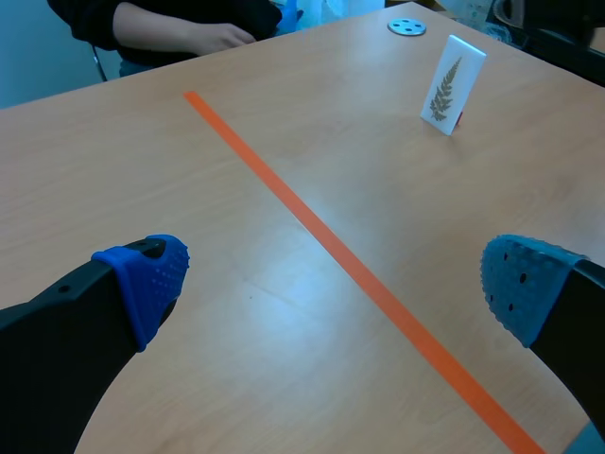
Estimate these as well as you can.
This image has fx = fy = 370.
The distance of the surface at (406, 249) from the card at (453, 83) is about 24.7 centimetres.
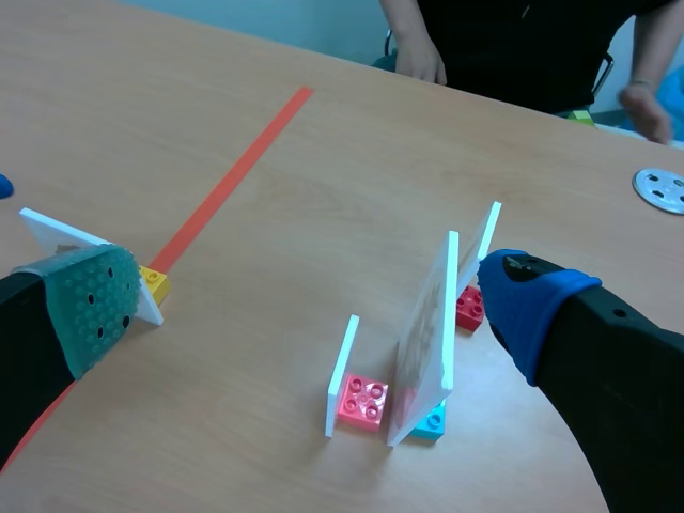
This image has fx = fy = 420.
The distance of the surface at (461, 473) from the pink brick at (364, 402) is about 8.7 centimetres.
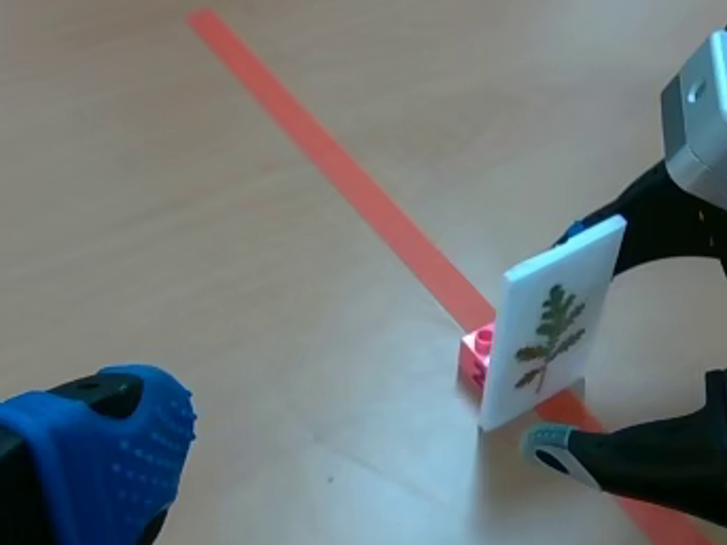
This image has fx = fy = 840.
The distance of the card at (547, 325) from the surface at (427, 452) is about 7.5 centimetres.
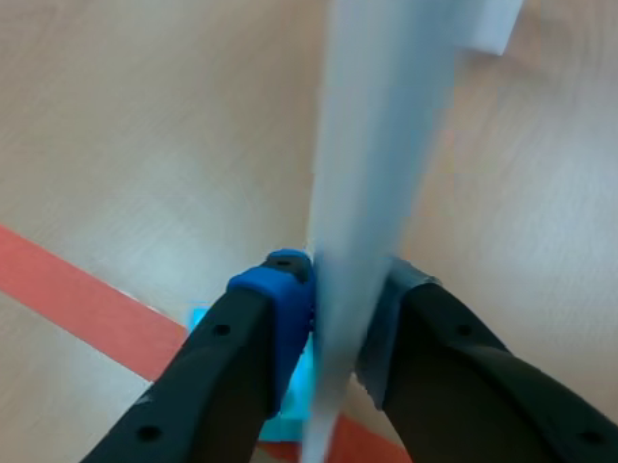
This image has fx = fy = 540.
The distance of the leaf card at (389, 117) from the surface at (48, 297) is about 14.6 centimetres.
